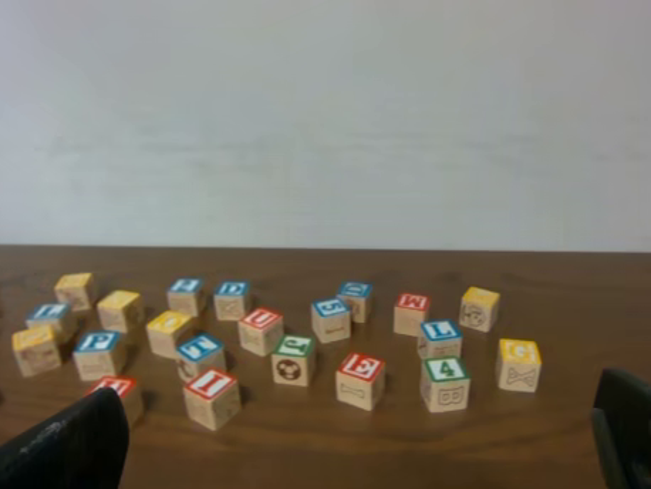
Measure the width of the yellow-faced cube at pixel [481, 299] from the image. In cm, please.
Answer:
For the yellow-faced cube at pixel [481, 299], the width is 3.8 centimetres.
Can you tell whether the light-wood cube at pixel [360, 374] is broader than 2 centimetres?
Answer:
yes
how far away is the yellow-faced cube at pixel [481, 299] from the camera in this shot
In cm, please.
Answer:
From the lens, the yellow-faced cube at pixel [481, 299] is about 45.8 centimetres away.
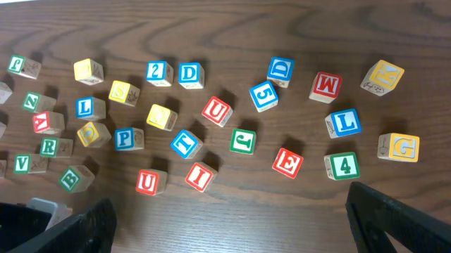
how far away is the red-lettered cube at pixel [287, 164] from the camera in this shot
In cm, please.
Answer:
From the lens, the red-lettered cube at pixel [287, 164] is about 28.6 centimetres away.
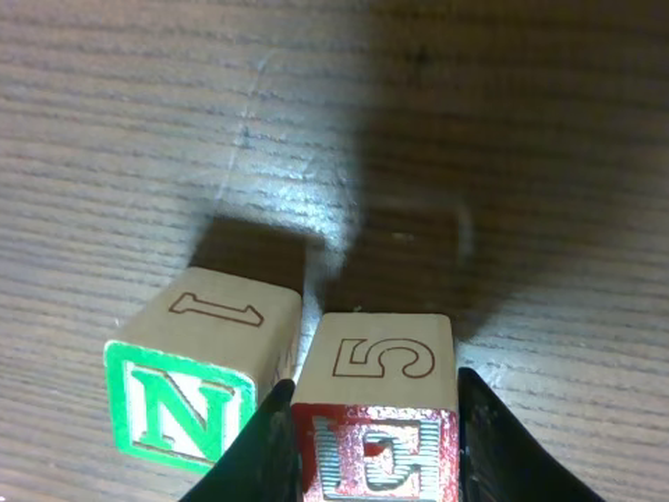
how far away is the light-wood cube at pixel [200, 354] from the camera in this shot
In cm, please.
Answer:
From the lens, the light-wood cube at pixel [200, 354] is about 8.4 centimetres away.
